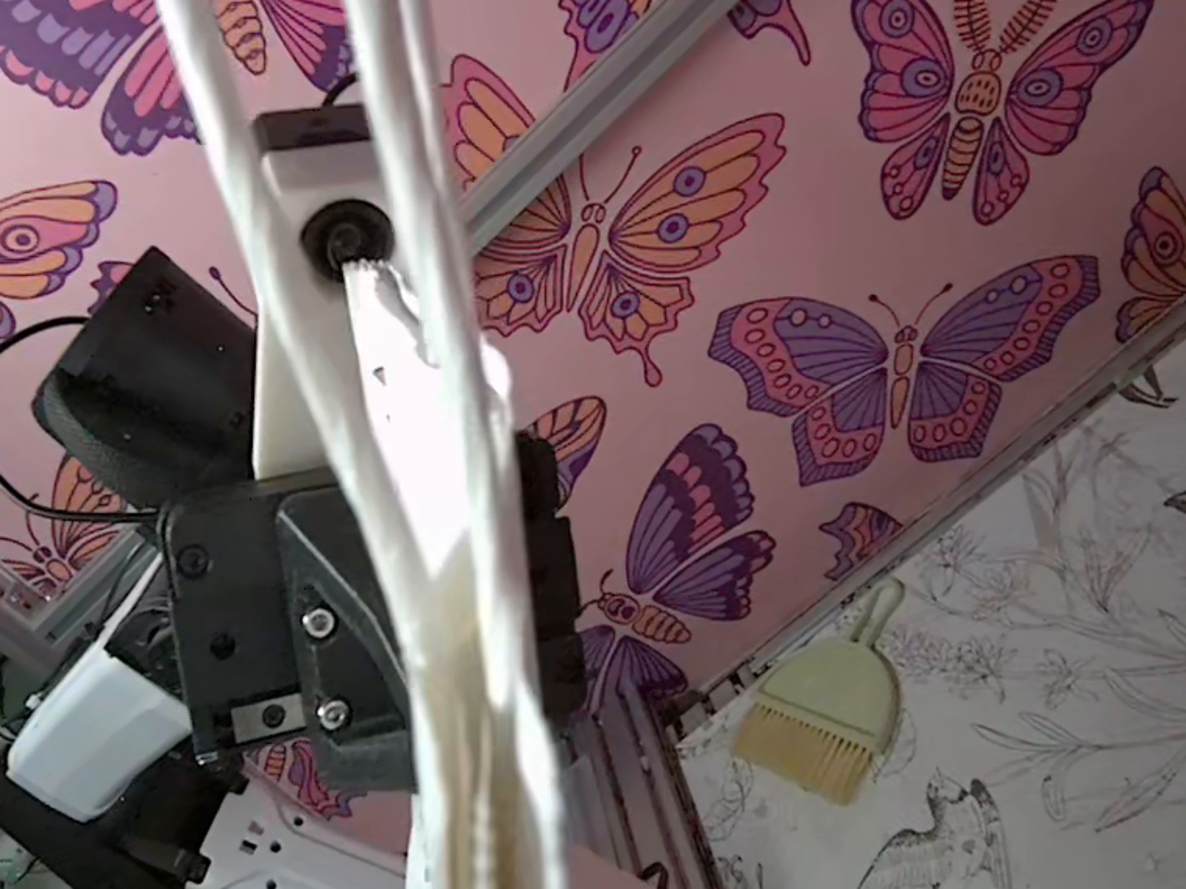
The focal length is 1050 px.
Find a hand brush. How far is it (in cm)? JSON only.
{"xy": [823, 710], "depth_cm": 74.4}
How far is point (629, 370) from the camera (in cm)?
78.2
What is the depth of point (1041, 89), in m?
0.734
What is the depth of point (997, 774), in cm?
62.0
